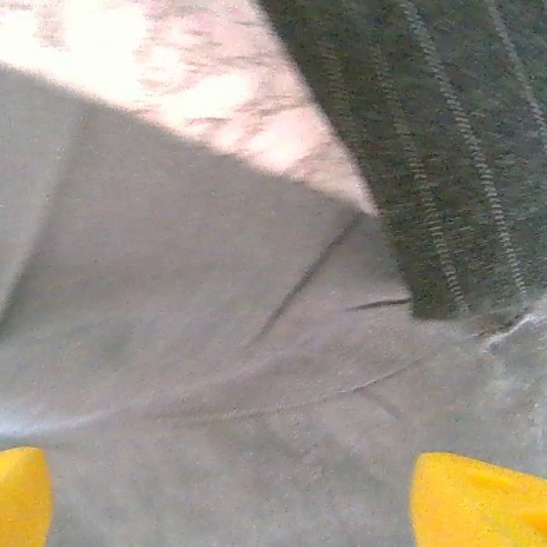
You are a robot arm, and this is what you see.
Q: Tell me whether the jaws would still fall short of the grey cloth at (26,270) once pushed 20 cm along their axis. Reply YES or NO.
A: NO.
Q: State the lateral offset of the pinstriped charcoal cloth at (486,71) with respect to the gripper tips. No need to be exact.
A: 4 cm to the right.
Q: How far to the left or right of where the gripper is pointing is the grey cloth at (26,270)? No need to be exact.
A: 7 cm to the left.
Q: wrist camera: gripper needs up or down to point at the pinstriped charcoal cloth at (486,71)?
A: Up.
